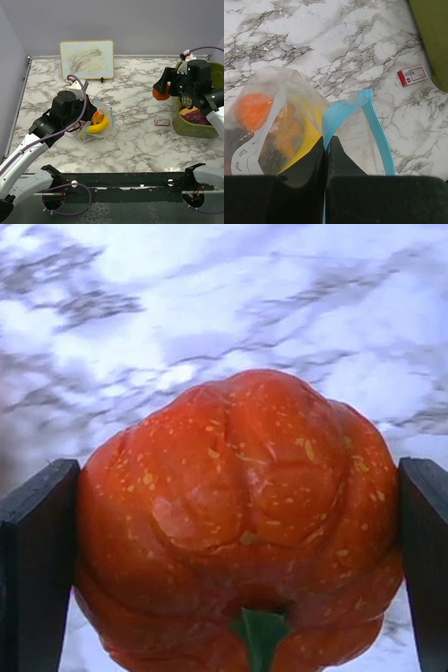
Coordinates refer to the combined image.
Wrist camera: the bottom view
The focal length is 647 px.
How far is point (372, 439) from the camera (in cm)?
13.4
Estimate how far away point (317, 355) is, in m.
0.414
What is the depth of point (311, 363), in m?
0.415
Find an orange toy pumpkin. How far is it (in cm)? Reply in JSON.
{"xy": [238, 531], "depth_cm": 11.3}
